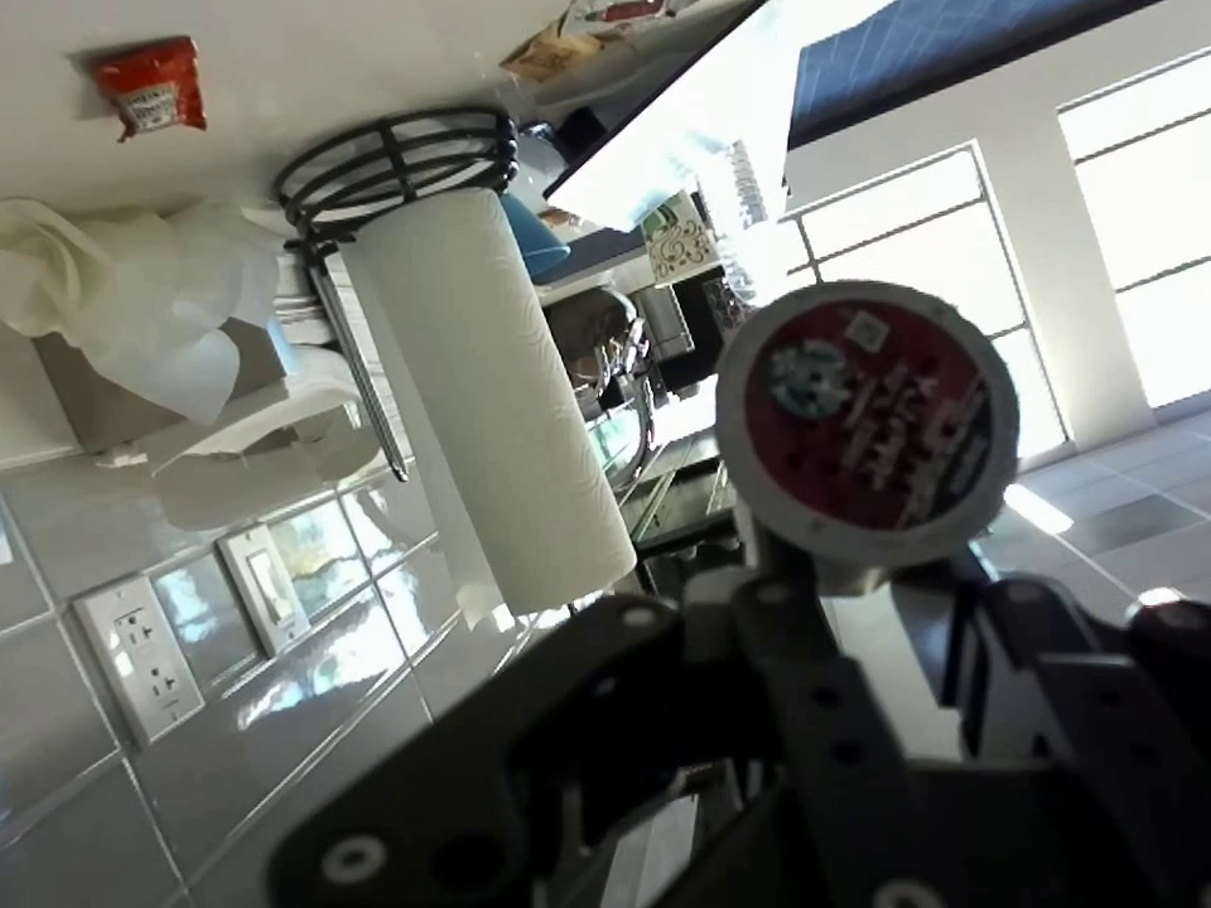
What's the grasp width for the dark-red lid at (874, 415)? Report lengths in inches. 1.8 inches
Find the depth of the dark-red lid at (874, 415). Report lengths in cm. 14.0 centimeters
